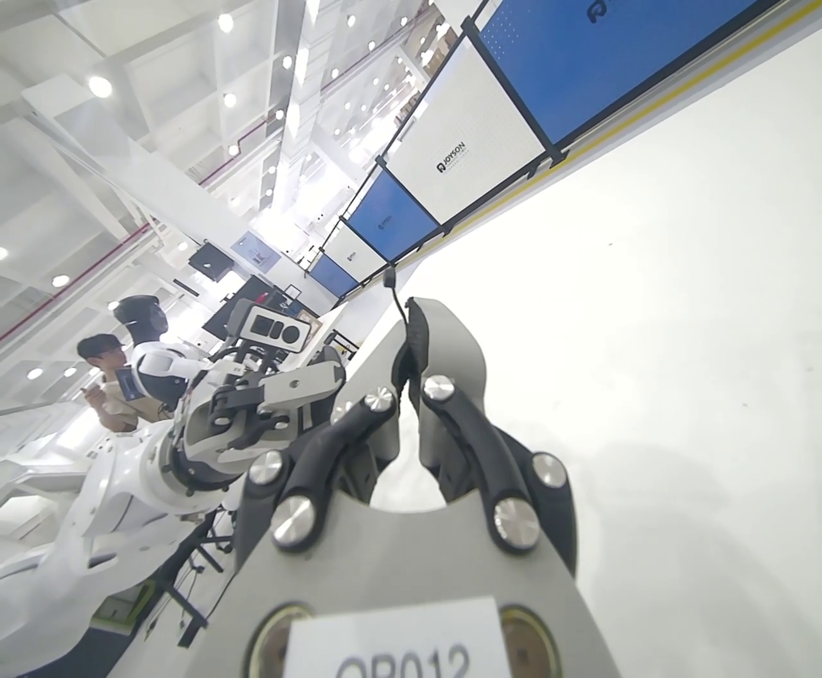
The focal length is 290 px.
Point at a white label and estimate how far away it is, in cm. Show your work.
Pixel: (454, 639)
Opposite edges: (289, 637), (502, 637)
Apparent size = 502 - 289 = 213 px
Physical size ~ 3.3 cm
Distance = focal length * physical size / apparent size = 290 * 3.3 / 213 = 4.5 cm
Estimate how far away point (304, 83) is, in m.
4.01
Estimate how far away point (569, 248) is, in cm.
33.5
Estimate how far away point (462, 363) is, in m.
0.10
